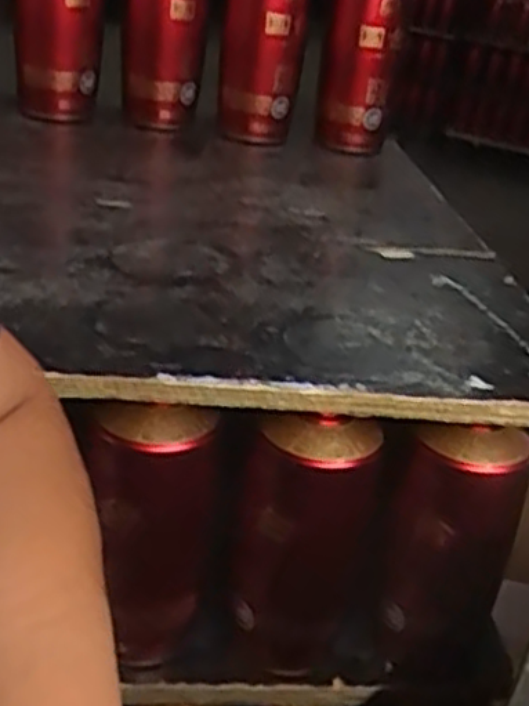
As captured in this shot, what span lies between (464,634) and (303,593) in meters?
0.12

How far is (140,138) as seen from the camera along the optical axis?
0.92 metres

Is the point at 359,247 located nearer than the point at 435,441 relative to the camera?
No

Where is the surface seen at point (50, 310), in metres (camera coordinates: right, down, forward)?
(-0.120, -0.024, 0.508)

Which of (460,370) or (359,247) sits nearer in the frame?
(460,370)

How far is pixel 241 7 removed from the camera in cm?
89.9

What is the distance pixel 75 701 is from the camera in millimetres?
271

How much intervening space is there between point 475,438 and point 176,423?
0.18 metres

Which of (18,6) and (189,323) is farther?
(18,6)

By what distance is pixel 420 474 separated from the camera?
0.53 meters

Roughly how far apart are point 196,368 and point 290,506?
4.67 inches

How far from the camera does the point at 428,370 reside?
498 millimetres

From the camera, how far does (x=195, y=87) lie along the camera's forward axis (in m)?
0.93

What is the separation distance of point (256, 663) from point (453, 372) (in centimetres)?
22.2

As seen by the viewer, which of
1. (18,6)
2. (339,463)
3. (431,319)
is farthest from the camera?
(18,6)

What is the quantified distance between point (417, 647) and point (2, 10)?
727 mm

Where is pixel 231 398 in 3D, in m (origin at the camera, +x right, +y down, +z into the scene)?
(-0.017, 0.023, 0.459)

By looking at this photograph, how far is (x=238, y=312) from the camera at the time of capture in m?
0.54

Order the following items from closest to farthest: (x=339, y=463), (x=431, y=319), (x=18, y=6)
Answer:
(x=339, y=463), (x=431, y=319), (x=18, y=6)

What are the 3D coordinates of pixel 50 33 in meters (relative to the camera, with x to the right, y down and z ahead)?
(-0.211, -0.315, 0.890)

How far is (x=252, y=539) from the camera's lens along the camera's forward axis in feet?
1.80

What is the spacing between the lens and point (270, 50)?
2.987 ft

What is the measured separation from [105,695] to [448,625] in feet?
1.16
